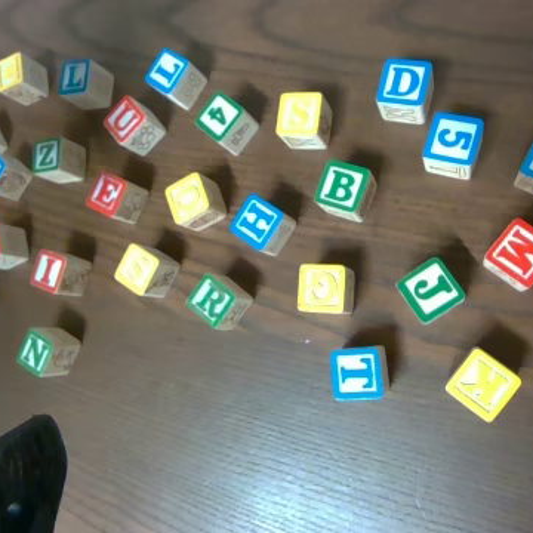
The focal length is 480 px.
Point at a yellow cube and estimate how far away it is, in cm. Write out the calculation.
Pixel: (483, 384)
Opposite edges: (466, 406), (499, 363)
Apparent size = sqrt((499 - 466)**2 + (406 - 363)**2) = 54 px
True size ~ 3.1 cm
Distance from the camera = focal length * true size / apparent size = 480 * 3.1 / 54 = 27.6 cm
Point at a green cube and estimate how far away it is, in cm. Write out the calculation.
Pixel: (431, 290)
Opposite edges: (416, 270), (446, 312)
Apparent size = sqrt((446 - 416)**2 + (312 - 270)**2) = 52 px
True size ~ 3.0 cm
Distance from the camera = focal length * true size / apparent size = 480 * 3.0 / 52 = 27.7 cm
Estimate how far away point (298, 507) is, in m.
0.322
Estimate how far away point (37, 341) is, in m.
0.376
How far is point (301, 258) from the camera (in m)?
0.344
